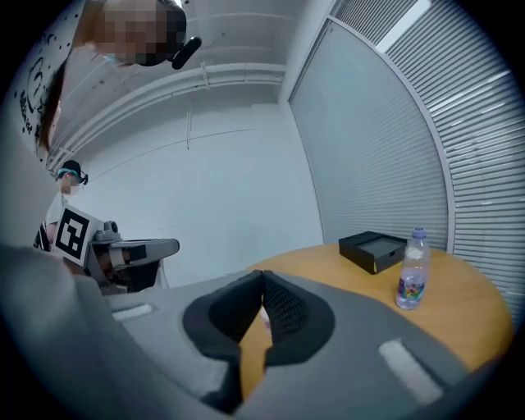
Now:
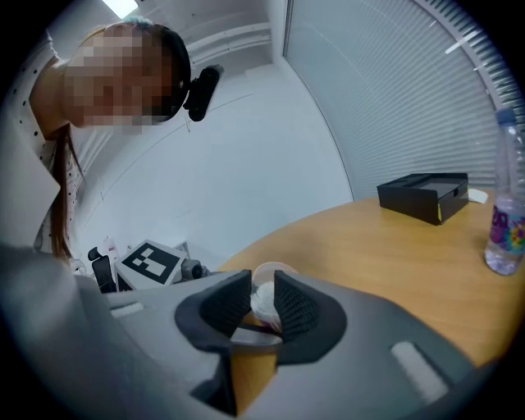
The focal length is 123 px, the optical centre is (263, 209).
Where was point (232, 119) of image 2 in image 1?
[232, 148]
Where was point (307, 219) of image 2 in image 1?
[284, 256]
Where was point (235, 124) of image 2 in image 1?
[233, 153]
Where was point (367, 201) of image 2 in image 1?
[332, 247]
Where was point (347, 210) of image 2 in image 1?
[315, 253]
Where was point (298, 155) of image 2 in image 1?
[282, 194]
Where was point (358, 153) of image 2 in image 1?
[332, 204]
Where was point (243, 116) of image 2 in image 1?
[242, 149]
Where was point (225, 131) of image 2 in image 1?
[223, 158]
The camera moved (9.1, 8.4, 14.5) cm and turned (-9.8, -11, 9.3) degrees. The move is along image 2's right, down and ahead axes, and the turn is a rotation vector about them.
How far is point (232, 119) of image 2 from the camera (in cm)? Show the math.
Same point in image 1: (232, 148)
Lens distortion: too large to triangulate
Depth ~ 122.9 cm
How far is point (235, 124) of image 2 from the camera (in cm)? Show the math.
Same point in image 1: (233, 153)
Lens distortion: too large to triangulate
Depth ~ 123.4 cm
